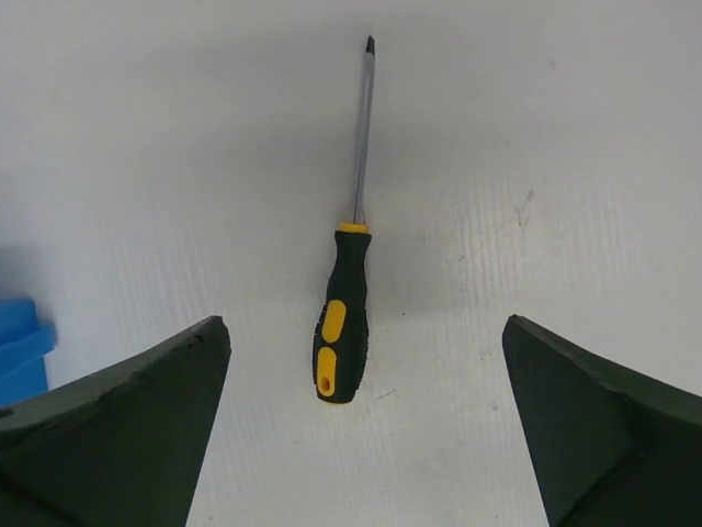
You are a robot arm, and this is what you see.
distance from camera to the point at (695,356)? approximately 270 mm
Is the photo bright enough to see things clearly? Yes, it's clear enough
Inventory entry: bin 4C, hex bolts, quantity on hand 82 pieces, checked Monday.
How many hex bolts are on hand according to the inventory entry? 82 pieces
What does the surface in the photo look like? It is a flat, whitish surface with some small marks and scuffs.
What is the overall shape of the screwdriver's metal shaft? Long, thin and straight
